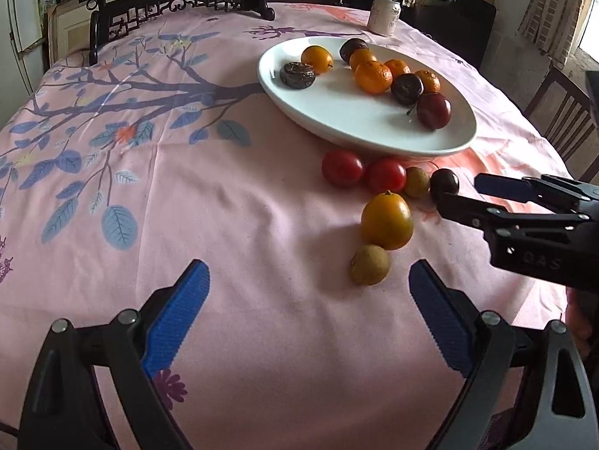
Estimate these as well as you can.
- Please check if the small brown fruit at (369, 265)'s width goes beyond 0.01 metres. Return a boolean.
= true
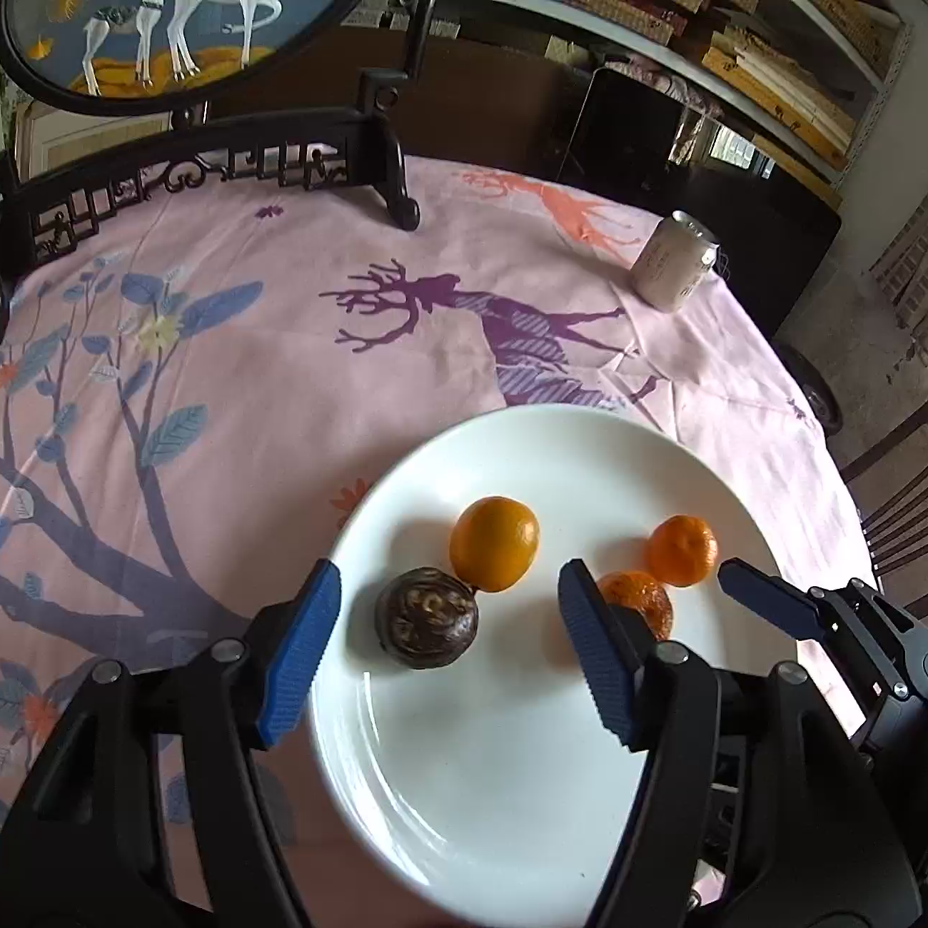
- Please check if the yellow-orange citrus at (494, 543)'s width goes beyond 0.059 metres. Return a boolean.
= false
